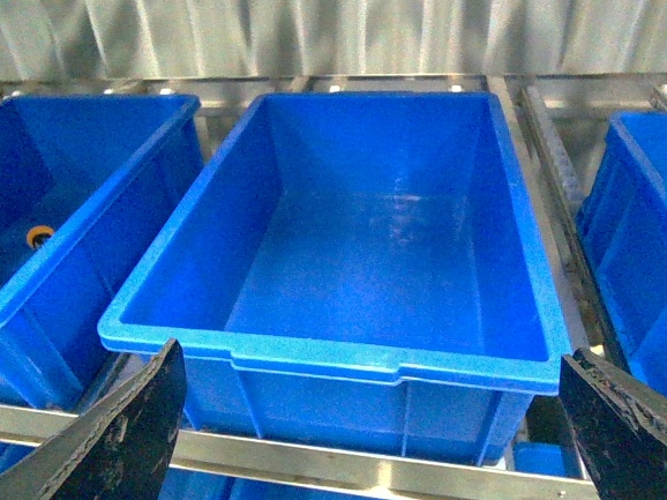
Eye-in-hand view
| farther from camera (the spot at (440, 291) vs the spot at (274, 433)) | The spot at (440, 291). |
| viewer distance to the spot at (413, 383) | 0.34 metres. |
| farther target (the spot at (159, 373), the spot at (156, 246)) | The spot at (156, 246). |
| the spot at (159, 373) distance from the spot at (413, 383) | 0.28 metres. |
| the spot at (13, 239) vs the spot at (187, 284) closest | The spot at (187, 284). |
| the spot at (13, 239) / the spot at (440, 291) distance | 0.67 metres. |
